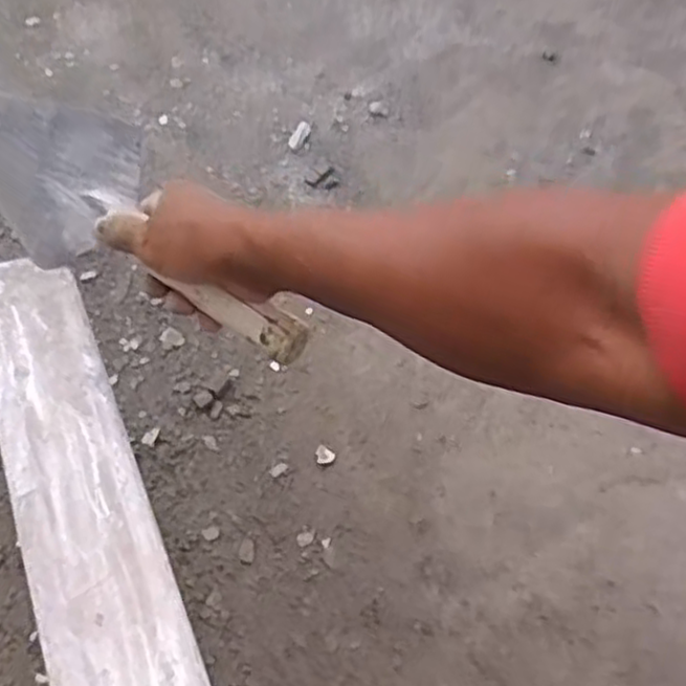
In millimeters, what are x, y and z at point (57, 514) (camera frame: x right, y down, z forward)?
(-172, 103, 478)

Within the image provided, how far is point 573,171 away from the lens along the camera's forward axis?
103.3cm

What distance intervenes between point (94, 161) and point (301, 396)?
13.09 inches

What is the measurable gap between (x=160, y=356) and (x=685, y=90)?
803mm

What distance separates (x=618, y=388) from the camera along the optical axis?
0.303 metres

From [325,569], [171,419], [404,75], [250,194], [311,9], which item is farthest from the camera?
[311,9]

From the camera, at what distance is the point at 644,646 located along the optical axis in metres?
0.660

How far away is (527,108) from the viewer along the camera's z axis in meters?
1.093

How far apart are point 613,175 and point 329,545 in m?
0.607

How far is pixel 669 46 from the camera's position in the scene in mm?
1217

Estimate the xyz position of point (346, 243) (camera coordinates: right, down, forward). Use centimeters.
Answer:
(0.2, -5.0, 40.5)

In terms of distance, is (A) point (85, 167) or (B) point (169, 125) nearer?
(A) point (85, 167)

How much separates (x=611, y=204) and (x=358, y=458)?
0.525 meters

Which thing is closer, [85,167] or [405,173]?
[85,167]

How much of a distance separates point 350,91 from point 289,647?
2.695ft

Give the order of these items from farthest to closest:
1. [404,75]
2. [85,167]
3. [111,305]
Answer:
1. [404,75]
2. [111,305]
3. [85,167]

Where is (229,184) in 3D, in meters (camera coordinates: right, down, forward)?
(-0.153, -0.213, 1.078)

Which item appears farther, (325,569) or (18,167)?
(325,569)

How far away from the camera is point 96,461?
0.505 m

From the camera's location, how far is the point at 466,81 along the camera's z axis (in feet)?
3.652

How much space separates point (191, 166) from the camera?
1.111 m

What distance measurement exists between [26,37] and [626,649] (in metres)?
1.330

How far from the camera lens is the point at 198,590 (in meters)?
0.721
